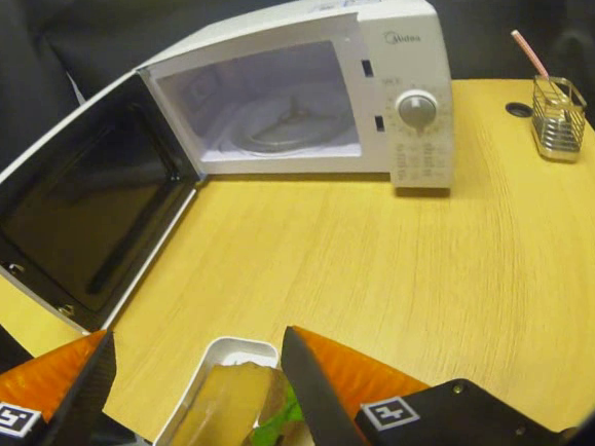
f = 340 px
**Identify whichever of the wooden table located at column 436, row 273 and the spot at column 459, row 62 lies farther from the camera. Reply in plain English.**
Depth comparison of the wooden table located at column 436, row 273 and the spot at column 459, row 62: the farther is the spot at column 459, row 62.

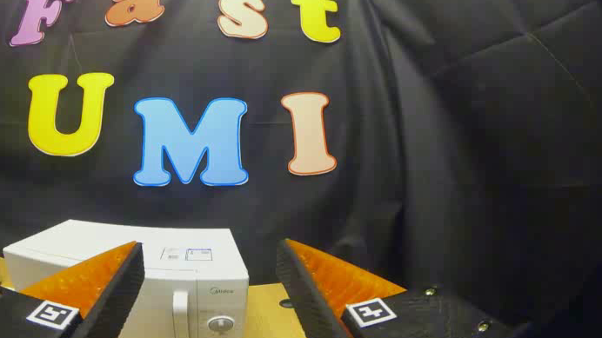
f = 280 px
**Identify whichever of the vertical handle located at column 180, row 321 and the spot at column 153, row 196 lies farther from the camera. Reply in plain English.**
Depth comparison of the vertical handle located at column 180, row 321 and the spot at column 153, row 196: the farther is the spot at column 153, row 196.

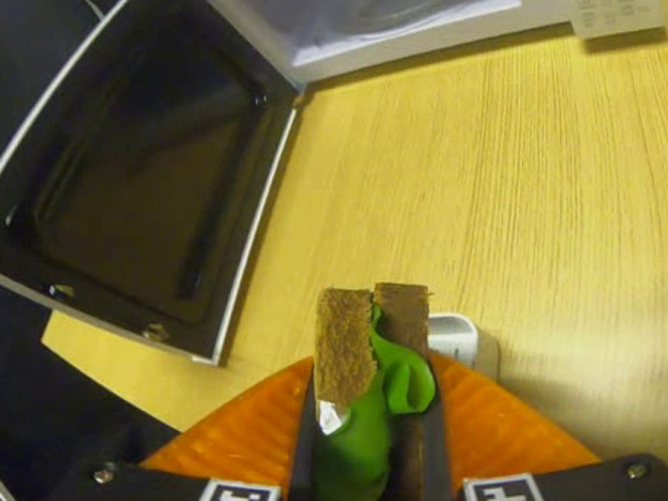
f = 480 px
**Identify whichever of the spot at column 217, row 6 and the orange plate located at column 241, row 440 lies farther from the camera. Reply in plain English.**
Depth comparison of the spot at column 217, row 6 and the orange plate located at column 241, row 440: the farther is the spot at column 217, row 6.

